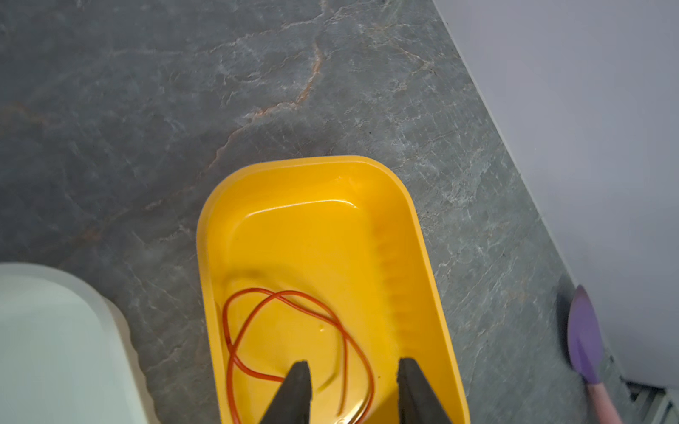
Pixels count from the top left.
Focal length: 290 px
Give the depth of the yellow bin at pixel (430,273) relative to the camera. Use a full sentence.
The picture puts the yellow bin at pixel (430,273) at a depth of 0.228 meters.
